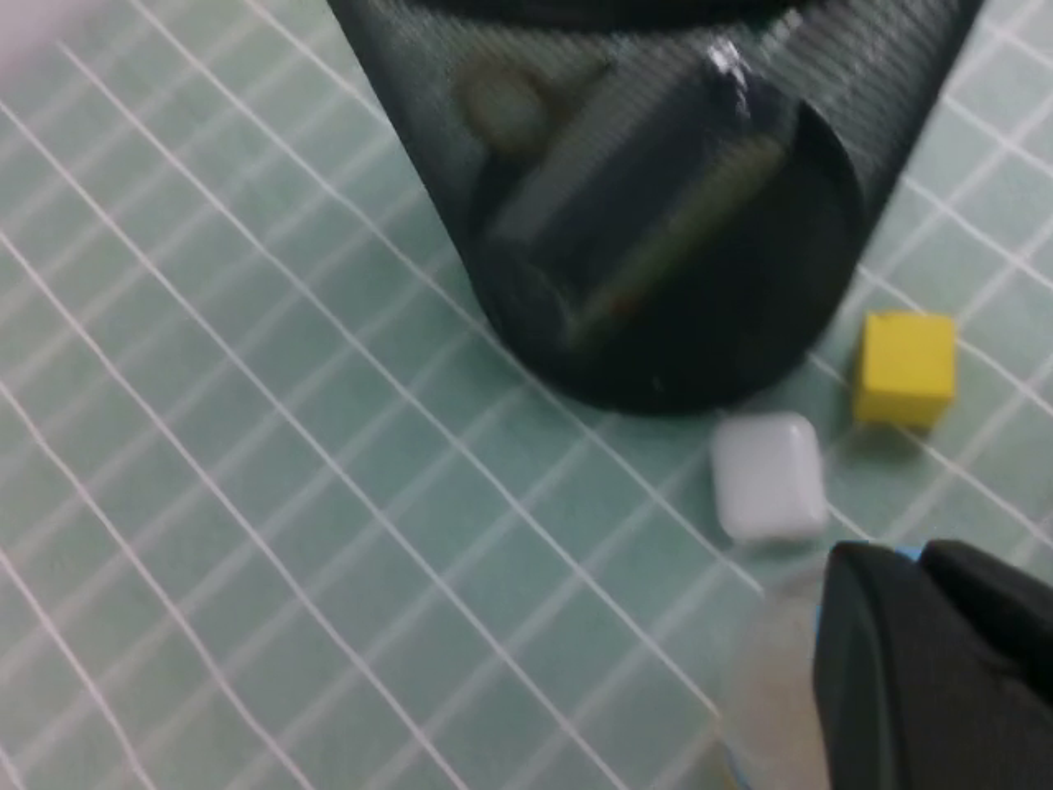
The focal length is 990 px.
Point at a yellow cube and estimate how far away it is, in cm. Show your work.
Location: (905, 385)
Edge pixels: (901, 423), (914, 314)
Size in the image = √((914 − 901)² + (423 − 314)²) = 110 px
True size ≈ 4.5 cm
Distance = focal length × true size ÷ size in the image = 990 × 4.5 ÷ 110 = 40.5 cm
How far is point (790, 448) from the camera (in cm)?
41.1
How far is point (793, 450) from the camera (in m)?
0.410
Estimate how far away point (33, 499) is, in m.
0.485
